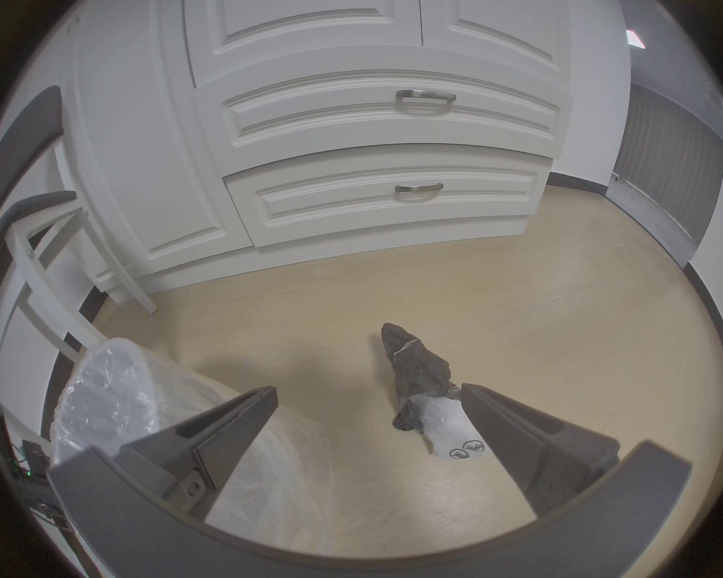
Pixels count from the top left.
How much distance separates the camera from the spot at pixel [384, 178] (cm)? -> 38.3 centimeters
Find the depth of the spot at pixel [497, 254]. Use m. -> 0.487 meters
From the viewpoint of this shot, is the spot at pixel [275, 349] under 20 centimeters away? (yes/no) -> no
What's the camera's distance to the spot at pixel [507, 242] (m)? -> 0.523 meters
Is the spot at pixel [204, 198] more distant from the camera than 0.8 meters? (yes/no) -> no
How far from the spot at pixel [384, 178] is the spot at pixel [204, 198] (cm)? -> 39.3 centimeters
